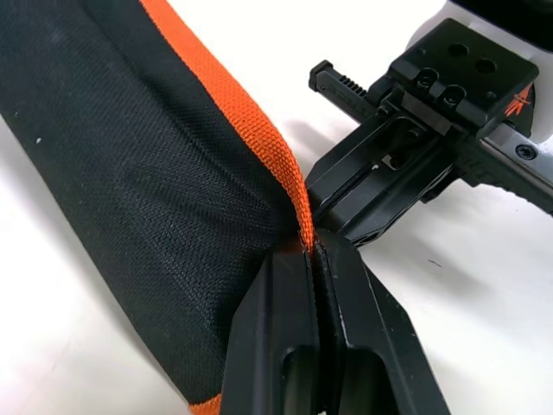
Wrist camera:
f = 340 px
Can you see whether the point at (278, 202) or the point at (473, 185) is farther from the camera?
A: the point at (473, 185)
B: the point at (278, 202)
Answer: A
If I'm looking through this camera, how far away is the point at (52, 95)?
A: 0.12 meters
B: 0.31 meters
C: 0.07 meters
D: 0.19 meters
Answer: A
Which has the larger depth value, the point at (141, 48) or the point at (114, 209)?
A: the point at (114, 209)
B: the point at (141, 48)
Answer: B
